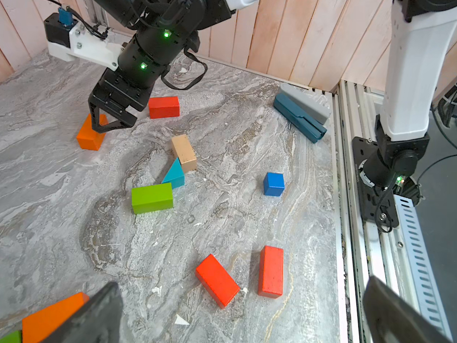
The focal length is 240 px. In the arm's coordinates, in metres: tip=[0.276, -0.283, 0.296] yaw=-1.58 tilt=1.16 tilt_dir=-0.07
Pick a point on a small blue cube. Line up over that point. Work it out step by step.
Small blue cube: pixel (273, 183)
Spot straight below the gripper: (211, 341)
Offset right in the picture ~ 0.091 m
Offset up in the picture ~ 0.208 m
Picture right, in the arm's axes = (cos(yaw), sin(yaw)) = (cos(-1.58), sin(-1.58)) = (-0.009, -1.000)
Picture up, in the arm's axes = (-sin(yaw), cos(yaw)) = (1.000, -0.009)
Move = offset right * picture right + offset up * picture up = 0.091 * (-0.009, -1.000) + 0.208 * (1.000, -0.009) = (0.207, -0.093) m
Target = tip + move = (0.276, -0.283) + (0.207, -0.093) = (0.483, -0.376) m
Length of the move = sqrt(0.207**2 + (-0.093)**2) = 0.227 m
Lined up before the move (within 0.02 m)? 0.227 >= 0.02, so no
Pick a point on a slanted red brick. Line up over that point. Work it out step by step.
Slanted red brick: pixel (216, 280)
Spot straight below the gripper: (211, 341)
Offset right in the picture ~ 0.001 m
Offset up in the picture ~ 0.060 m
Picture right, in the arm's axes = (cos(yaw), sin(yaw)) = (cos(-1.58), sin(-1.58)) = (-0.009, -1.000)
Picture up, in the arm's axes = (-sin(yaw), cos(yaw)) = (1.000, -0.009)
Move = offset right * picture right + offset up * picture up = 0.001 * (-0.009, -1.000) + 0.060 * (1.000, -0.009) = (0.060, -0.002) m
Target = tip + move = (0.276, -0.283) + (0.060, -0.002) = (0.336, -0.285) m
Length of the move = sqrt(0.060**2 + (-0.002)**2) = 0.060 m
Lined up before the move (within 0.02 m)? 0.060 >= 0.02, so no
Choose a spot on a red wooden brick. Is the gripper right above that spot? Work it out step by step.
Red wooden brick: pixel (164, 107)
Spot straight below the gripper: (211, 341)
Offset right in the picture ~ -0.123 m
Offset up in the picture ~ 0.354 m
Picture right, in the arm's axes = (cos(yaw), sin(yaw)) = (cos(-1.58), sin(-1.58)) = (-0.009, -1.000)
Picture up, in the arm's axes = (-sin(yaw), cos(yaw)) = (1.000, -0.009)
Move = offset right * picture right + offset up * picture up = -0.123 * (-0.009, -1.000) + 0.354 * (1.000, -0.009) = (0.355, 0.120) m
Target = tip + move = (0.276, -0.283) + (0.355, 0.120) = (0.631, -0.163) m
Length of the move = sqrt(0.355**2 + 0.120**2) = 0.375 m
Lined up (within 0.02 m)? 0.375 >= 0.02, so no
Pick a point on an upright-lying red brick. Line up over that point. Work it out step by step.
Upright-lying red brick: pixel (271, 271)
Spot straight below the gripper: (211, 341)
Offset right in the picture ~ 0.077 m
Offset up in the picture ~ 0.074 m
Picture right, in the arm's axes = (cos(yaw), sin(yaw)) = (cos(-1.58), sin(-1.58)) = (-0.009, -1.000)
Picture up, in the arm's axes = (-sin(yaw), cos(yaw)) = (1.000, -0.009)
Move = offset right * picture right + offset up * picture up = 0.077 * (-0.009, -1.000) + 0.074 * (1.000, -0.009) = (0.073, -0.078) m
Target = tip + move = (0.276, -0.283) + (0.073, -0.078) = (0.349, -0.361) m
Length of the move = sqrt(0.073**2 + (-0.078)**2) = 0.107 m
Lined up before the move (within 0.02 m)? 0.107 >= 0.02, so no
